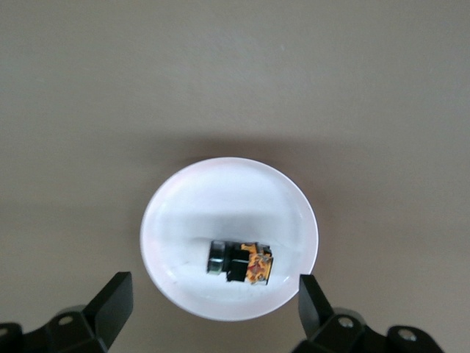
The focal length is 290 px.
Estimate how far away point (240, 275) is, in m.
0.293
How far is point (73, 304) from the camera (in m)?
0.338
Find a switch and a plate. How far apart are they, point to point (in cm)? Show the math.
Switch: at (240, 263), depth ~ 29.1 cm
Plate: at (220, 194), depth ~ 30.4 cm
Gap in the image plane ~ 7.3 cm
Depth gap = 30.4 - 29.1 = 1.3 cm
Total distance = sqrt(gap in the image plane**2 + depth gap**2) = sqrt(7.3**2 + 1.3**2) = 7.4 cm
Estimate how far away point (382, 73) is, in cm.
27.9
